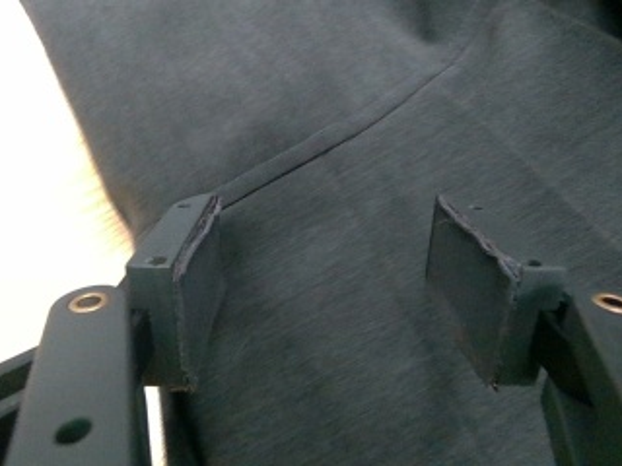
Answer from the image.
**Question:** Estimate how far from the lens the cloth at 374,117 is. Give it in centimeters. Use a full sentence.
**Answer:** Looking through the camera, the cloth at 374,117 is about 13.7 cm away.

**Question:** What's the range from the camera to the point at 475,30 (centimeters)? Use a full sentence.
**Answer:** The distance between the lens and the point at 475,30 is 15.9 cm.

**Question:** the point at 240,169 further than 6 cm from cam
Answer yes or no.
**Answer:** Yes

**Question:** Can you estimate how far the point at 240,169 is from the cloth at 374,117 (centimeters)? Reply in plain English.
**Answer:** Straight-line distance, the cloth at 374,117 to the point at 240,169: 4.7 cm.

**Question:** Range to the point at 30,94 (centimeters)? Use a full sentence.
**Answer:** In this image, the depth of the point at 30,94 is roughly 16.6 cm.

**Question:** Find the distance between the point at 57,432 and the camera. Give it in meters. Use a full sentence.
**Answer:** The distance between the lens and the point at 57,432 is 0.046 m.

